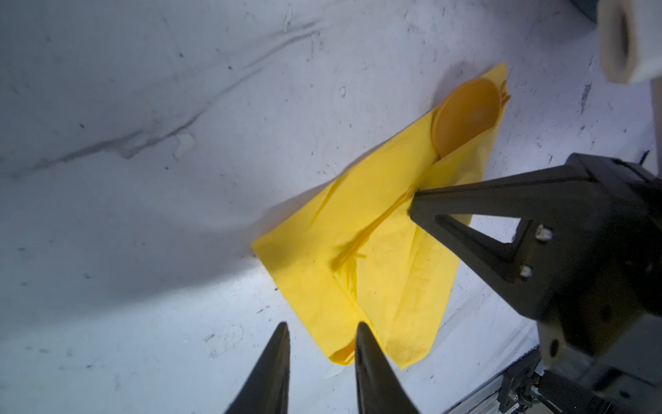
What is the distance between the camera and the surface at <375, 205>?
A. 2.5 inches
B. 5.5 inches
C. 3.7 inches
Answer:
B. 5.5 inches
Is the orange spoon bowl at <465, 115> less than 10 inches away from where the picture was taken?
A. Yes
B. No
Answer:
A. Yes
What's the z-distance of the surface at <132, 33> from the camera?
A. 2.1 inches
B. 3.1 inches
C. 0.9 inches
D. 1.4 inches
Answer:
B. 3.1 inches
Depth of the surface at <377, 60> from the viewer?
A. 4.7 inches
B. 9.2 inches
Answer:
A. 4.7 inches
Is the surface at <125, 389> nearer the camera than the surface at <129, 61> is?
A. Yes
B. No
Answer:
B. No
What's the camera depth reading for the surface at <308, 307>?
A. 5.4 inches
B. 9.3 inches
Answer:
A. 5.4 inches
